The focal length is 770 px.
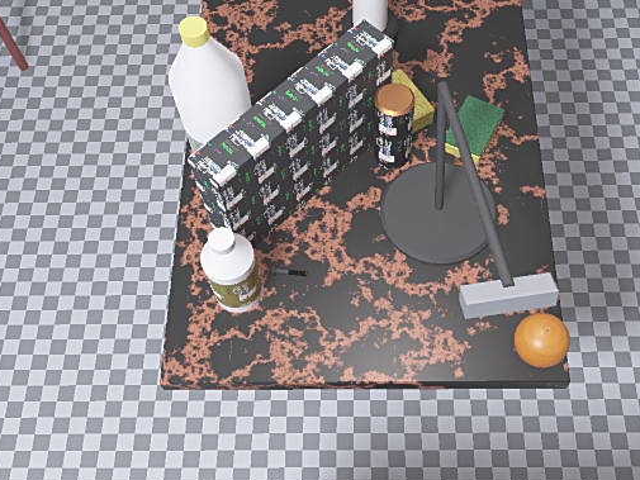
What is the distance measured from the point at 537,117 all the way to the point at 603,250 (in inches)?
17.17

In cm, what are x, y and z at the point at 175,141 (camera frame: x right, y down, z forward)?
(-40.1, -27.4, 217.7)

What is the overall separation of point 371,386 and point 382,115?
35.0 centimetres

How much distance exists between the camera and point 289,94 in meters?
0.945

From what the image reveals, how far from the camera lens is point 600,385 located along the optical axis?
1789 millimetres

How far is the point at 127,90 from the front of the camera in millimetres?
2269

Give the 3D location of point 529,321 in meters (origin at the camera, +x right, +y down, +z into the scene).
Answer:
(0.256, 0.099, 0.939)

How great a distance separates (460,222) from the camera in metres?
1.048

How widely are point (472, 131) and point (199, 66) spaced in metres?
0.426

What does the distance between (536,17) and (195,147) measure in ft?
5.441

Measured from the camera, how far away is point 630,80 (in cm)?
219.8

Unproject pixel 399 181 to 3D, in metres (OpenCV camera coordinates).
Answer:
(0.112, -0.081, 1.083)

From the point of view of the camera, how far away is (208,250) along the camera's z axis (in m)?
0.931

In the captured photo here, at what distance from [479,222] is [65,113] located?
1.557m

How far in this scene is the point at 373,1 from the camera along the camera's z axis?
1.127 m

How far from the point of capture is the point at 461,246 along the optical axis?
1.031 metres

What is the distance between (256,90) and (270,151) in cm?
29.2

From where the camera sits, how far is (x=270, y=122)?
92.7 centimetres
